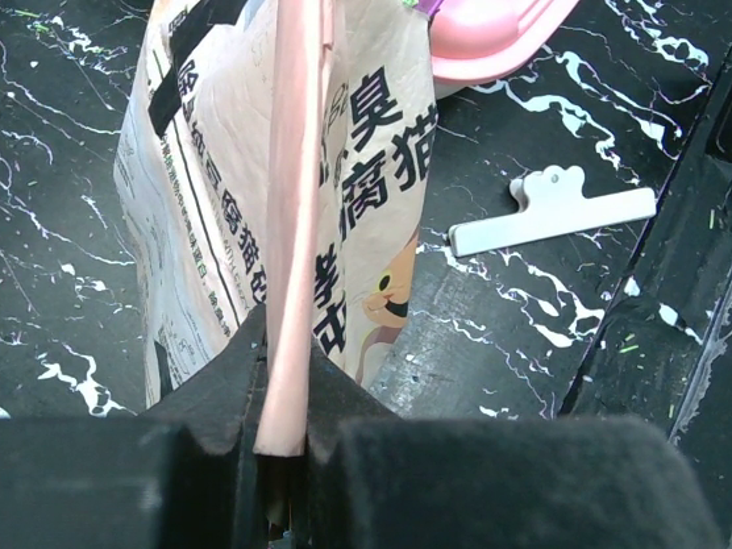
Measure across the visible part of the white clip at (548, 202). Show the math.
True size ≈ 4.5 cm
Edges: (542, 170), (556, 236)
Apparent size = √((556 − 542)² + (236 − 170)²) = 67 px
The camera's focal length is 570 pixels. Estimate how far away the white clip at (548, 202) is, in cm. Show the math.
Distance from the camera = focal length × true size / apparent size = 570 × 4.5 / 67 = 38.3 cm
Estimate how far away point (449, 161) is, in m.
0.392
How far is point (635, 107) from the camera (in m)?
0.417
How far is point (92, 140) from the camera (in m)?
0.374
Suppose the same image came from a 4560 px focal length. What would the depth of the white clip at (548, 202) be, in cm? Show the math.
Distance from the camera = focal length × true size / apparent size = 4560 × 4.5 / 67 = 306.3 cm
